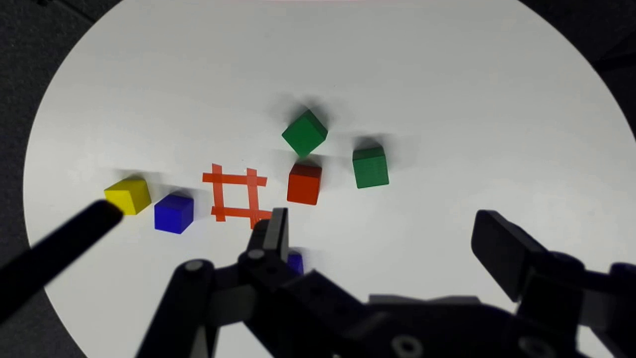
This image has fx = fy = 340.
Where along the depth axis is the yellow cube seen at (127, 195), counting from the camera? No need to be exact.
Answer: 593 millimeters
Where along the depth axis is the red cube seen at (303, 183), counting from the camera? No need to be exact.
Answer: 540 millimeters
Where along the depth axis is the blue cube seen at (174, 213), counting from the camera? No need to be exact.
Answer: 593 millimeters
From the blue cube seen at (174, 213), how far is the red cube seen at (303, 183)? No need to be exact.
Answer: 239 millimeters
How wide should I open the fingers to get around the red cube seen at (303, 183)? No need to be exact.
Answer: 50 millimeters
